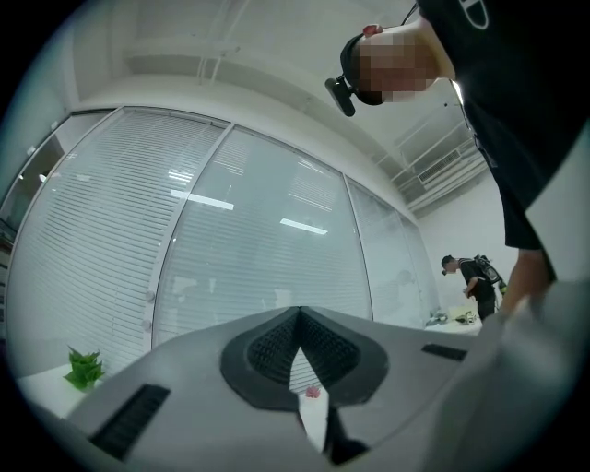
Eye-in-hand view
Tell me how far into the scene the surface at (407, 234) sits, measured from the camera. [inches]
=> 70.2 inches
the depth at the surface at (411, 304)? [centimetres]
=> 115.9 centimetres
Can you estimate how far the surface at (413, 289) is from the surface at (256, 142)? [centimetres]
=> 218.2 centimetres
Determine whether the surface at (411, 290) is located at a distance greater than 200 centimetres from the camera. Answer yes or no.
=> No
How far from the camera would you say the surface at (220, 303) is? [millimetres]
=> 451 millimetres
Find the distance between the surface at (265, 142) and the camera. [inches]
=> 38.0 inches
